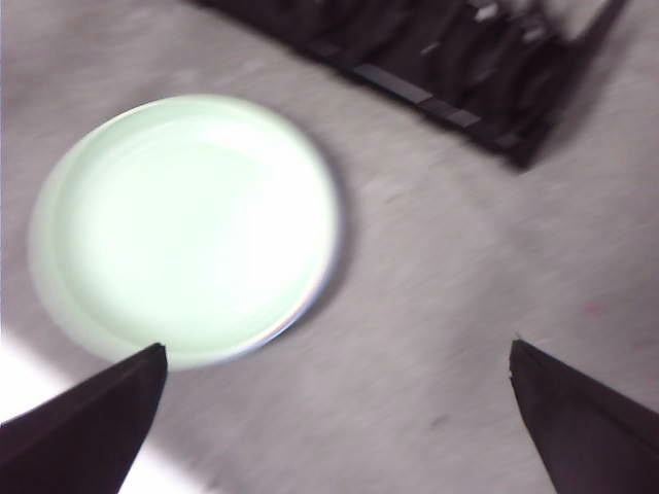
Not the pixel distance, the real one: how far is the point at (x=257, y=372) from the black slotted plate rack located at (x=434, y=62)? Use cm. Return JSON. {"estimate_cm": 27.5}
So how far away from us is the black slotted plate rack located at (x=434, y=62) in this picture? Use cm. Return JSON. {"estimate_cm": 37.2}
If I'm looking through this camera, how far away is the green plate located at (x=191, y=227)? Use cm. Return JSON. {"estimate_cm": 36.1}
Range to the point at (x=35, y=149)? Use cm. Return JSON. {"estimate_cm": 39.9}
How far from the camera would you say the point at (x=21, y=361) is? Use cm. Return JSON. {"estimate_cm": 34.8}
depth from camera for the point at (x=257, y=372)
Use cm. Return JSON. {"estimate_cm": 33.2}
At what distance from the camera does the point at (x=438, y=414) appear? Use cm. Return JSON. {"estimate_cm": 31.4}
